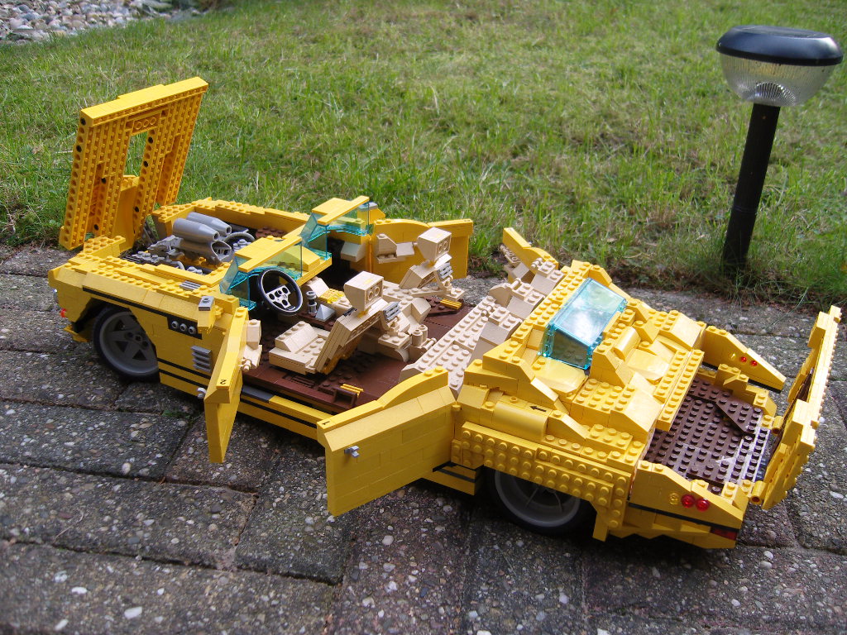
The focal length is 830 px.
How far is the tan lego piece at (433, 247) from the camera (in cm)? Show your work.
Opposite edges: (433, 227), (433, 263)
True size ≈ 2.9 cm
Apparent size = 263 − 227 = 36 px
Distance = focal length × true size / apparent size = 830 × 2.9 / 36 = 66.9 cm
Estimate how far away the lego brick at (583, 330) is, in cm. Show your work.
Opposite edges: (604, 285), (558, 361)
True size ≈ 6.0 cm
Apparent size = √((604 − 558)² + (361 − 285)²) = 89 px
Distance = focal length × true size / apparent size = 830 × 6.0 / 89 = 56.0 cm
